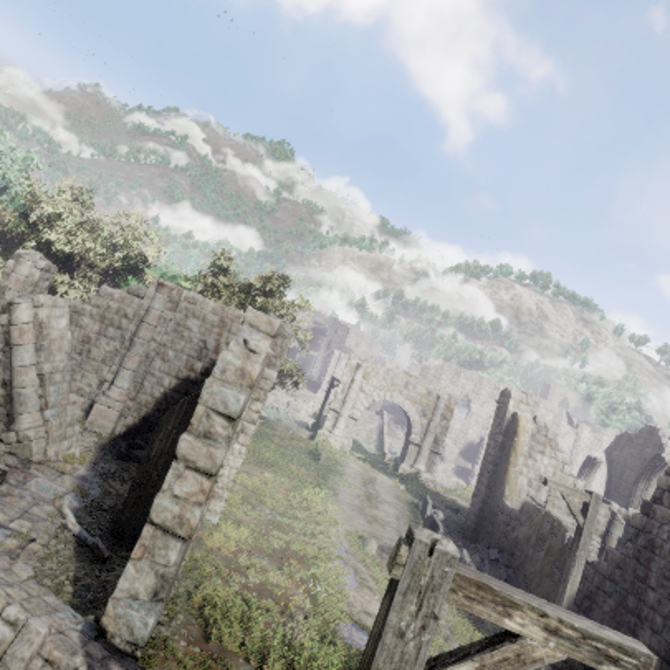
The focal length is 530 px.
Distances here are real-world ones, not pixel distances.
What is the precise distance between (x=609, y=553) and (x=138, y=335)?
56.5 feet

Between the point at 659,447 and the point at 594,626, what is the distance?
1287 inches

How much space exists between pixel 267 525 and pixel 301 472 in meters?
7.97

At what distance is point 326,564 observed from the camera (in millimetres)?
15899

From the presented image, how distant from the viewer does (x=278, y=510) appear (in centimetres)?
1909

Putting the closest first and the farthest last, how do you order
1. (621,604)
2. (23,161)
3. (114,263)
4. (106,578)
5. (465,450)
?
(106,578), (621,604), (114,263), (23,161), (465,450)

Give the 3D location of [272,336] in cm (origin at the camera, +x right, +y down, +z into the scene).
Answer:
(-136, -4, 1139)

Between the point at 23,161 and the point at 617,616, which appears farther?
the point at 23,161

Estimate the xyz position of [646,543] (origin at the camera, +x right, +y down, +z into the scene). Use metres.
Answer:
(8.41, 5.49, 15.62)

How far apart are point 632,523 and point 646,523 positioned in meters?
0.49

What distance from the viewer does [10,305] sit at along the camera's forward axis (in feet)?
50.4

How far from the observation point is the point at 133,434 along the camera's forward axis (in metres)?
20.8

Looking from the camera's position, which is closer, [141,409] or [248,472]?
[141,409]

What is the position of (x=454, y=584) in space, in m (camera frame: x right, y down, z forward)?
(0.70, 1.44, 3.41)

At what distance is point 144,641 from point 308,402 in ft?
183

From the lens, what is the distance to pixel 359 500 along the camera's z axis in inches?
962

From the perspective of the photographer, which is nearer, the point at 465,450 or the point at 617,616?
the point at 617,616

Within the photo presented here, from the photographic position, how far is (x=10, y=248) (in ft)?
86.3

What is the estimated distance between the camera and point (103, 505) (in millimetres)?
14101

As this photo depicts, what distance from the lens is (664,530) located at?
15.1 meters

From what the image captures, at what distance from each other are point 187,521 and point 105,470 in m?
9.11

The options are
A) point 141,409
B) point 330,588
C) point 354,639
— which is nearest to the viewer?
point 354,639

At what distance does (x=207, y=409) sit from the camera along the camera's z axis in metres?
9.11
